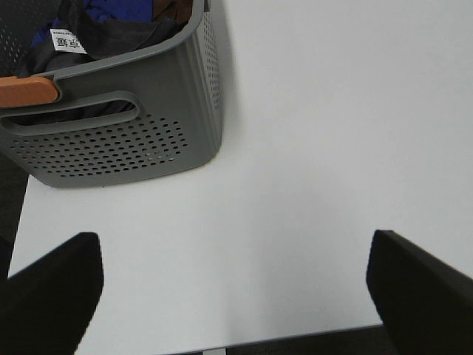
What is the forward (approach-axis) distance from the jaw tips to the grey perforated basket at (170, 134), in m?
0.256 m.
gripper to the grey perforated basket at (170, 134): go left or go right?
Left.
